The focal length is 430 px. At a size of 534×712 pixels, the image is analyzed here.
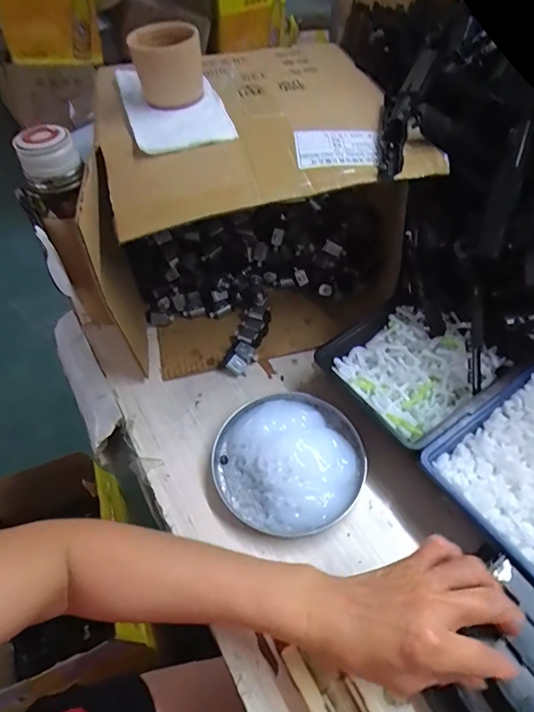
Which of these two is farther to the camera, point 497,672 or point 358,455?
point 358,455

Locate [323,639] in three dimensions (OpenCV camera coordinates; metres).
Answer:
(0.035, 0.174, 0.265)

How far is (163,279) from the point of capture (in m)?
0.536

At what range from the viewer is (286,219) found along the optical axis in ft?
1.795

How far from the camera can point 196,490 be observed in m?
0.421

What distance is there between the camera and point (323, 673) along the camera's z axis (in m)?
0.319

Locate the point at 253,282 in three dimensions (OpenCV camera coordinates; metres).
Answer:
(-0.019, -0.099, 0.578)

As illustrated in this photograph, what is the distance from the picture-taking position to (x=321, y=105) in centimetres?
42.3

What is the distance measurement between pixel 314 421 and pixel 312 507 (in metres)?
0.085

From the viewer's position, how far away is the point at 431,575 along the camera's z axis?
0.913 feet

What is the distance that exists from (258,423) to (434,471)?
0.553ft

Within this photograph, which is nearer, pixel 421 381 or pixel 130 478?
pixel 421 381

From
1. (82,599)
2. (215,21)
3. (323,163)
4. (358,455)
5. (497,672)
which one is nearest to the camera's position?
(497,672)

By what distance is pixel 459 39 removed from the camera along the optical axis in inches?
17.21

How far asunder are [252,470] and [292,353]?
160mm

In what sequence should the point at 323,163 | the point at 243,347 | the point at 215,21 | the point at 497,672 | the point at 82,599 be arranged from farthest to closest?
1. the point at 215,21
2. the point at 243,347
3. the point at 323,163
4. the point at 82,599
5. the point at 497,672

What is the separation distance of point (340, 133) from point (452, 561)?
1.172 ft

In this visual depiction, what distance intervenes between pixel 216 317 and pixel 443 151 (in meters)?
0.305

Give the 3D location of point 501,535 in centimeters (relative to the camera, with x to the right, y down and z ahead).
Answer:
(18.3, 14.0, 33.6)

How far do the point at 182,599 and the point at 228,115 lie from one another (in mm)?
404

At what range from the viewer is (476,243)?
1.295 feet

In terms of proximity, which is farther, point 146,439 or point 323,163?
point 146,439

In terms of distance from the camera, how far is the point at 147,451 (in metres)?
0.450
